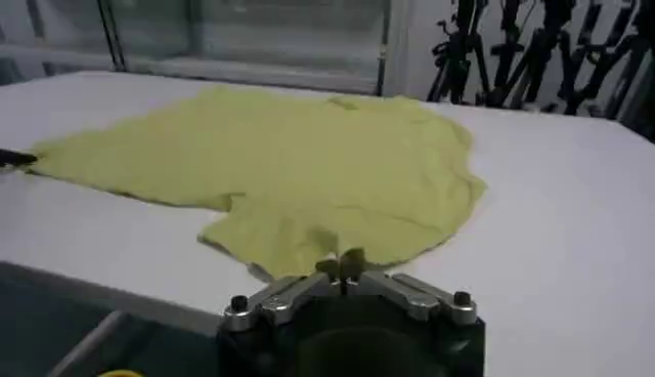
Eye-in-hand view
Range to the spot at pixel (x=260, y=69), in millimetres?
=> about 1235 millimetres
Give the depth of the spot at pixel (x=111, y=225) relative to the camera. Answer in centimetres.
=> about 30.4 centimetres
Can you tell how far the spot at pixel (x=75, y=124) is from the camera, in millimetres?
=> about 531 millimetres
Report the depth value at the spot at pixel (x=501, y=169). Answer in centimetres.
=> about 43.1 centimetres
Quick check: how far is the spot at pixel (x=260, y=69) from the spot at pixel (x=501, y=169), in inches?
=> about 40.5 inches
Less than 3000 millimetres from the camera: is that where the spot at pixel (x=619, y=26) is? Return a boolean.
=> true
